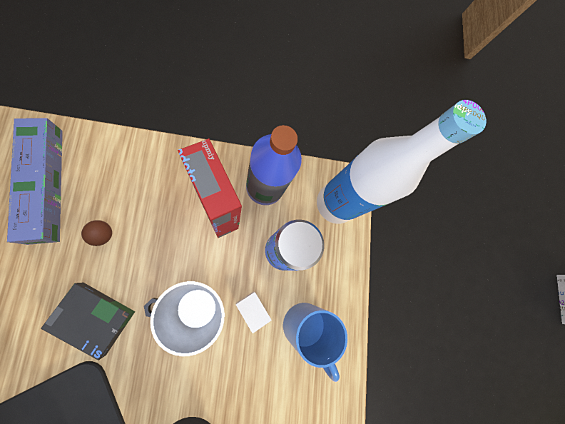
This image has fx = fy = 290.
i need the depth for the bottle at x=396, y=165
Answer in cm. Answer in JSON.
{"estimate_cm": 29.9}
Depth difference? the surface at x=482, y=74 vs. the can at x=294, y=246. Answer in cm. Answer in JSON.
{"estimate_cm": 144.8}
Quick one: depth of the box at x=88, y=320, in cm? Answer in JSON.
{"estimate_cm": 39.3}
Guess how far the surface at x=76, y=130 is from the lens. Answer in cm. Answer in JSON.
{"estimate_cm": 46.7}
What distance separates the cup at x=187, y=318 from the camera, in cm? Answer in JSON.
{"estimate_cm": 43.5}
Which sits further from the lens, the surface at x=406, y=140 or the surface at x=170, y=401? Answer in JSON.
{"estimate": "surface at x=170, y=401"}
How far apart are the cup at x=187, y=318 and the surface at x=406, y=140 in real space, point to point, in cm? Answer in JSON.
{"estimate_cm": 38.7}
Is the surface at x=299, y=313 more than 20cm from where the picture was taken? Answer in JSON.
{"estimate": true}
